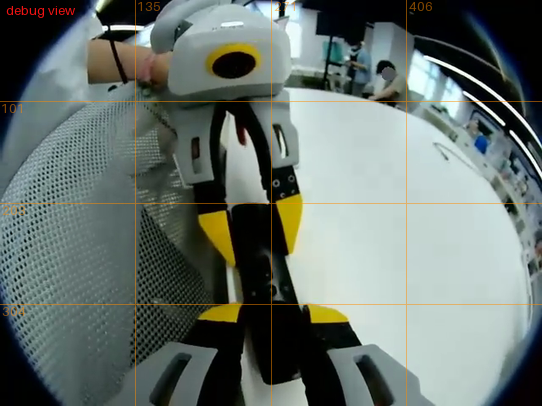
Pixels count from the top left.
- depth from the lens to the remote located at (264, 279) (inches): 4.6
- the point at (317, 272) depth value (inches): 5.5
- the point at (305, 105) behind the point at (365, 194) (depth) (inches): 8.5
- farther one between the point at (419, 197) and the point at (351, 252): point at (419, 197)
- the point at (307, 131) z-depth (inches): 11.7
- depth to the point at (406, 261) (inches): 5.6
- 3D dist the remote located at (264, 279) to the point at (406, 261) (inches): 5.8
